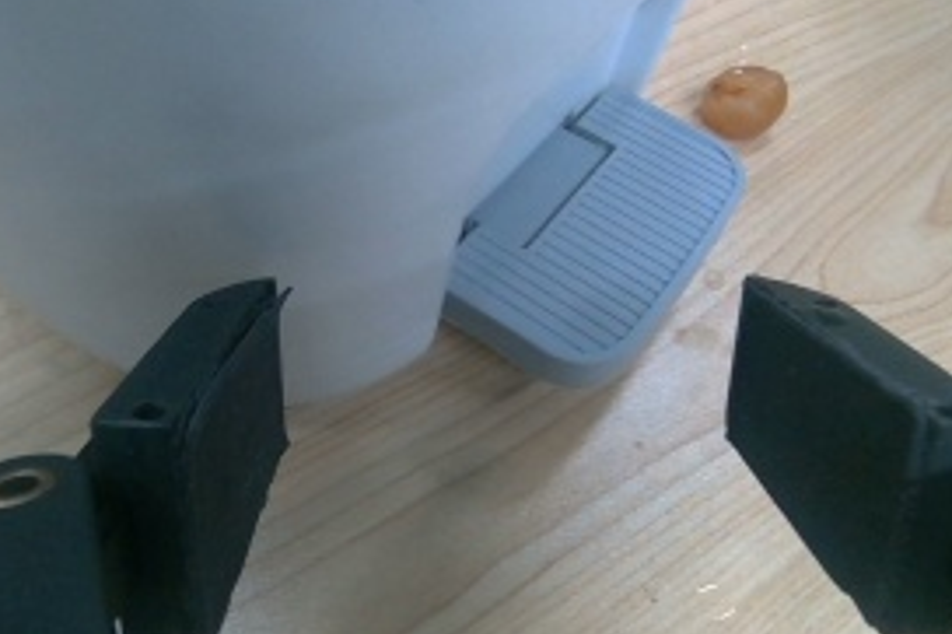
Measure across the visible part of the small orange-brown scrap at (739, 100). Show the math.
True size ≈ 2.0 cm
Opposite edges: (706, 90), (779, 114)
Apparent size = √((779 − 706)² + (114 − 90)²) = 77 px
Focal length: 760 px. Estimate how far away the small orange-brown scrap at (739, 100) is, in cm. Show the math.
Distance from the camera = focal length × true size / apparent size = 760 × 2.0 / 77 = 19.7 cm
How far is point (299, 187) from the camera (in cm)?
9.6
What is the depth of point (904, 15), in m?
0.247
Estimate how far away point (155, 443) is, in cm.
6.7
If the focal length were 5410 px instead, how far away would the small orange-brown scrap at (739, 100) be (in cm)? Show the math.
Distance from the camera = focal length × true size / apparent size = 5410 × 2.0 / 77 = 140.5 cm
